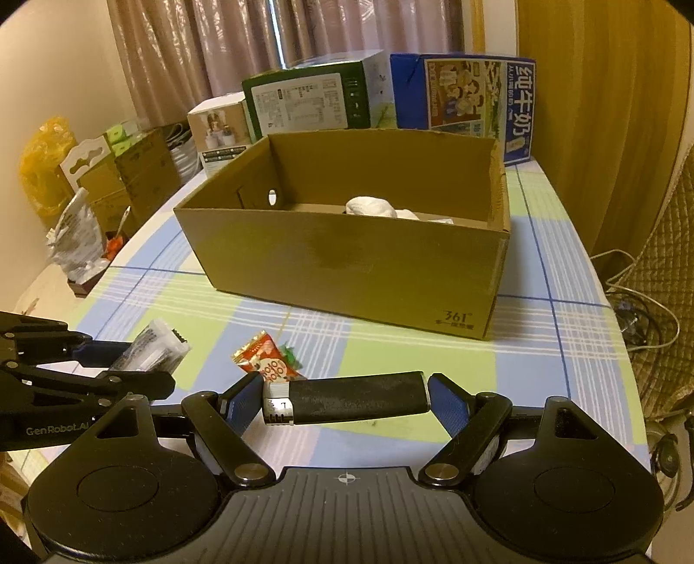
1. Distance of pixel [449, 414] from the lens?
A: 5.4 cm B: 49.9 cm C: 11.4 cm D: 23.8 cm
C
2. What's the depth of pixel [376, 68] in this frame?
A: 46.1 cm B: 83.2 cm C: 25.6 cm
A
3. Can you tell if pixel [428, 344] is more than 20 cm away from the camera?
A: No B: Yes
B
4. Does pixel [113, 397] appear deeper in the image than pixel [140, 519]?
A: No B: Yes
B
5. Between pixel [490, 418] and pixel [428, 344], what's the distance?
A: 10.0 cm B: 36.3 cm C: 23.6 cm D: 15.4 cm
C
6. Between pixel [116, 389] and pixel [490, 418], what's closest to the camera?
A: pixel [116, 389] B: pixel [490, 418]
B
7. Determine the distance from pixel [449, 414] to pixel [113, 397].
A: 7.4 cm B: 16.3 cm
B
